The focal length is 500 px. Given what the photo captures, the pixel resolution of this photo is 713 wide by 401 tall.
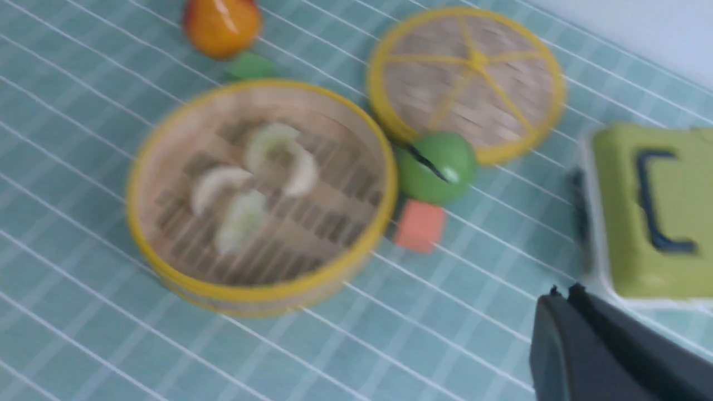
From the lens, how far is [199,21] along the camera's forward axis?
0.51 m

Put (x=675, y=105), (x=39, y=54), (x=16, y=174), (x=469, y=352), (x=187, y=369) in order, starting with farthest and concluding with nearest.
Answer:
(x=675, y=105)
(x=39, y=54)
(x=16, y=174)
(x=469, y=352)
(x=187, y=369)

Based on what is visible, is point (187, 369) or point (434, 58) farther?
point (434, 58)

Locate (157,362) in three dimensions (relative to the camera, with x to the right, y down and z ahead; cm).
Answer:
(-17.6, 12.8, 42.7)

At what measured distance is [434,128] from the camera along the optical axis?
0.53 meters

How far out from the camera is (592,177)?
0.48 m

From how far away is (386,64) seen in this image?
0.57m

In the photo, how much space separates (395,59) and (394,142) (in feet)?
0.33

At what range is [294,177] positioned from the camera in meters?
0.48

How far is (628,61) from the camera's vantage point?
63.5 centimetres

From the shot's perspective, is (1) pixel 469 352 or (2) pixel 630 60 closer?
(1) pixel 469 352

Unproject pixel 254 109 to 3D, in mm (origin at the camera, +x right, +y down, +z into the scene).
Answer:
(-107, -96, 481)

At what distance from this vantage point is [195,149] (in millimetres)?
476

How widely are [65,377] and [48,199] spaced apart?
17.2 cm

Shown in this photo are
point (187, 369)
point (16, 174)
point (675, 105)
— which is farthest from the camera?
point (675, 105)

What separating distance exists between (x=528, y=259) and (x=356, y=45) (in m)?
0.32

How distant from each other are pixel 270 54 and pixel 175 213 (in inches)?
9.44

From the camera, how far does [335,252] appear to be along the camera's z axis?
45.6 cm

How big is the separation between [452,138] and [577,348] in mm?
394

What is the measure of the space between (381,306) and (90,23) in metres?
0.47

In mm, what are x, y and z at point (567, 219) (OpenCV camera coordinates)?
(207, 9, 526)

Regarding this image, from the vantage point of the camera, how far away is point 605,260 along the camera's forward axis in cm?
44.3

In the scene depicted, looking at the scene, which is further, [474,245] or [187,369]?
[474,245]
